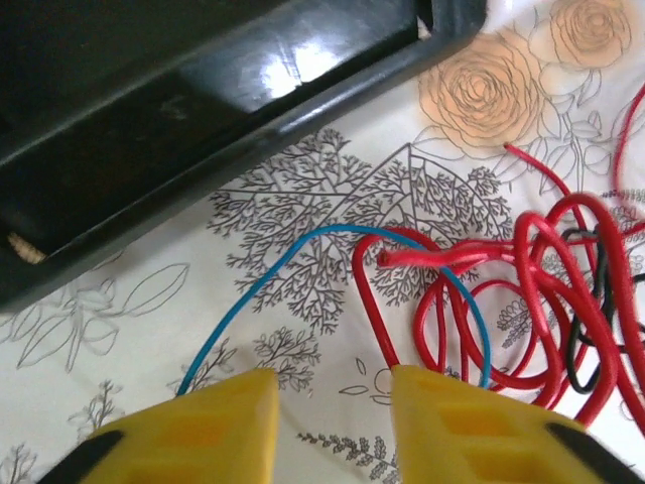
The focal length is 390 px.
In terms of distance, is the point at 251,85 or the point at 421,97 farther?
the point at 421,97

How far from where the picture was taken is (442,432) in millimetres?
64

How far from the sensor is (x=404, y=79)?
0.287 ft

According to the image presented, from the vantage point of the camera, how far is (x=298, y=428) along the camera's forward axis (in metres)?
0.106

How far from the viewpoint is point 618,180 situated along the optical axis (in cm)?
11.9

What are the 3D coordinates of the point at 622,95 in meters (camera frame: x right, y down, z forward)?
(0.092, -0.046, 0.121)

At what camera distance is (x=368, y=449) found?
10.7cm

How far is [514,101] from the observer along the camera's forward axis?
0.388 feet

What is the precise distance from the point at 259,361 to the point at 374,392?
1.29 inches

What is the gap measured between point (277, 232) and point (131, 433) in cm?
6.0

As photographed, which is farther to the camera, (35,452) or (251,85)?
(35,452)

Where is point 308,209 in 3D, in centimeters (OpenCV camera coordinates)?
(-0.5, -0.9, 11.1)

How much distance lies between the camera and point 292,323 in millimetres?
108

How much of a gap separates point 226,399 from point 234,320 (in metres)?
0.034

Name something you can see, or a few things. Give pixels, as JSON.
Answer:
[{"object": "blue cable", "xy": [291, 250]}]

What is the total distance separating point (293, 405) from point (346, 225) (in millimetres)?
52

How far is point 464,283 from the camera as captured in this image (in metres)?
0.112

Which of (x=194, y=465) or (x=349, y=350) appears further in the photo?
(x=349, y=350)
